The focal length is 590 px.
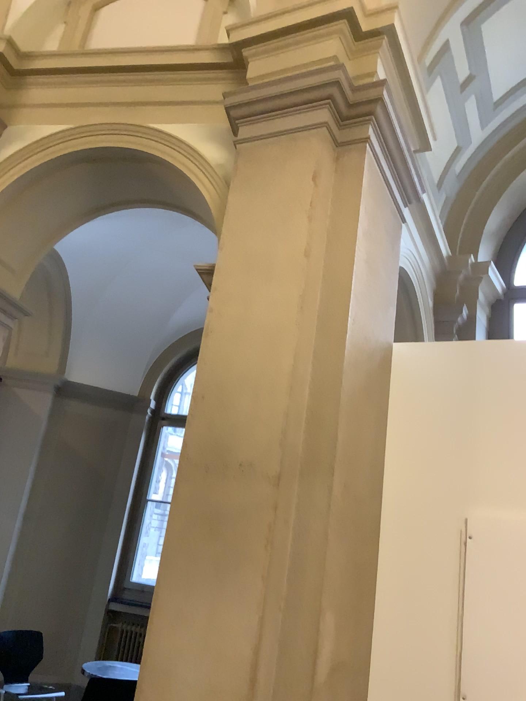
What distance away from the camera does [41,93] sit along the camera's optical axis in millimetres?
4039

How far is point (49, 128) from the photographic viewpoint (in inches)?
156

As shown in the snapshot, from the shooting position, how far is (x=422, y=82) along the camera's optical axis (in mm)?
3834

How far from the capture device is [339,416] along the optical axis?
281 cm

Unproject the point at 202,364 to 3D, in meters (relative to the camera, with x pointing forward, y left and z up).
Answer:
(2.95, 0.31, -0.08)

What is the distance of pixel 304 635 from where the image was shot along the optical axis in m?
2.44

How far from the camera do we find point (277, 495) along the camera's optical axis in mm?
2553

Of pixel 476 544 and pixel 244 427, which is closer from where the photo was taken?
pixel 244 427

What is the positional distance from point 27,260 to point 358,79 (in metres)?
2.61

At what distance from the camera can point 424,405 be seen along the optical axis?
3518mm

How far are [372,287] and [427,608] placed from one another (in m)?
1.77

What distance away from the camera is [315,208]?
118 inches

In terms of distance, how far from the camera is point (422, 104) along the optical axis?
12.5 ft

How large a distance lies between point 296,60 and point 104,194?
1676 mm

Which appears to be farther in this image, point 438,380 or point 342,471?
point 438,380

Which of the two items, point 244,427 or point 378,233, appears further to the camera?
point 378,233

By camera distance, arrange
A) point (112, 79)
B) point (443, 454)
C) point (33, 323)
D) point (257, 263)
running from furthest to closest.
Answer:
point (33, 323)
point (112, 79)
point (443, 454)
point (257, 263)

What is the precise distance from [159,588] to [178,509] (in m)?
0.35

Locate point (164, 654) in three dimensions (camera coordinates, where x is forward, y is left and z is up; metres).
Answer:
(2.50, 0.43, -1.31)

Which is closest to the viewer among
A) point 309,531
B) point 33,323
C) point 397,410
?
point 309,531

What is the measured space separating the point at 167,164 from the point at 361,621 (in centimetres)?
294

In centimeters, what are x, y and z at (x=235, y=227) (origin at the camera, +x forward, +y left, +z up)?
(317, 15, 65)

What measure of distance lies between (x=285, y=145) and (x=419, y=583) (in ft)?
8.20
